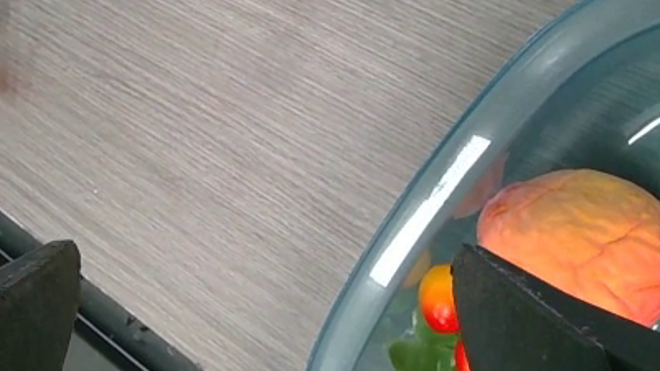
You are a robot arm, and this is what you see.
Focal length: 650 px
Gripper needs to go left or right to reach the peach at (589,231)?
right
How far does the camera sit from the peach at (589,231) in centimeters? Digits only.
20.4
